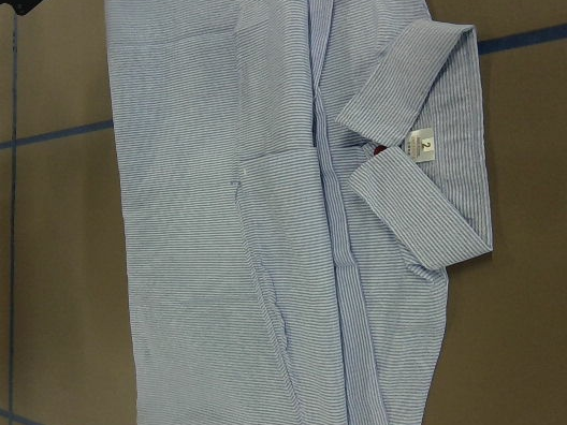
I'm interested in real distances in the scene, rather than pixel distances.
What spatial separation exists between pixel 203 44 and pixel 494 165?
32.0 cm

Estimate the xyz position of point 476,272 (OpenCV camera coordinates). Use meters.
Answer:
(0.141, 0.044, 0.361)

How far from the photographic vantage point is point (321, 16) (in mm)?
443

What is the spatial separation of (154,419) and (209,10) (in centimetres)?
43.4

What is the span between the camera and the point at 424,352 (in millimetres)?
372

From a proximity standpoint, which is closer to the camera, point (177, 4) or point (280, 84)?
point (280, 84)

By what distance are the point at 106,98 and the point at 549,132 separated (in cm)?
49.6

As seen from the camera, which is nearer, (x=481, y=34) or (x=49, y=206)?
(x=481, y=34)

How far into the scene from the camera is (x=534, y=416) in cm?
33.6

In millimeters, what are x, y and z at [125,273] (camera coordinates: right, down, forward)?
(-185, 71, 585)

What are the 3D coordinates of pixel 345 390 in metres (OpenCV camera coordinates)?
(0.051, 0.145, 0.405)

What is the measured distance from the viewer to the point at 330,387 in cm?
41.2

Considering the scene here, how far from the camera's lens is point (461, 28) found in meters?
0.358

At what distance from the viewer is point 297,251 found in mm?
433

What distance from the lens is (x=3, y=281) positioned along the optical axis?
737mm

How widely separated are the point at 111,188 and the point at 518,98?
18.00 inches

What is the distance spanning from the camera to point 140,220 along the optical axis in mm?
556

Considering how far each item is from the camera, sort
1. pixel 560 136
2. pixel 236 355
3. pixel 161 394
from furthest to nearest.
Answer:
pixel 161 394, pixel 236 355, pixel 560 136

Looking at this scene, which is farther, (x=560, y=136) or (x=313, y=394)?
(x=313, y=394)

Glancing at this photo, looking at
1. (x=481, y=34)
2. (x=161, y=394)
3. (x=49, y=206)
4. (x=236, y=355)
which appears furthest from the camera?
(x=49, y=206)

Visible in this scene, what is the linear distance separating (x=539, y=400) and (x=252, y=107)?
0.338m

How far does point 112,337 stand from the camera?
0.592 meters

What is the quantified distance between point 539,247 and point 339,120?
0.579 feet
